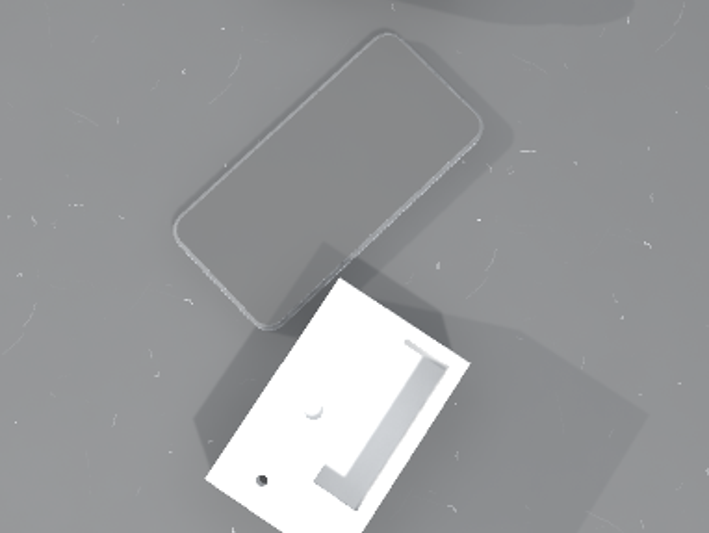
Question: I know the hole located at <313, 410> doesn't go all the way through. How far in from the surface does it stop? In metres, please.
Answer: 0.004

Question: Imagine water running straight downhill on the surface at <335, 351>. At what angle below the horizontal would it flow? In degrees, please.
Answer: 0

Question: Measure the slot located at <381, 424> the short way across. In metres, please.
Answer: 0.024

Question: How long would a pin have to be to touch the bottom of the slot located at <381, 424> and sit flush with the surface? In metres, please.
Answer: 0.021

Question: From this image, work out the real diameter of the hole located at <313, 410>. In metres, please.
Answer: 0.009

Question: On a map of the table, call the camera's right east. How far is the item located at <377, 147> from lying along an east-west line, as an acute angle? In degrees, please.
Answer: 44

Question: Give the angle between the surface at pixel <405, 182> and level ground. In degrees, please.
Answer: 0

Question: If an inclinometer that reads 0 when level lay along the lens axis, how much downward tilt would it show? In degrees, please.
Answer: 80

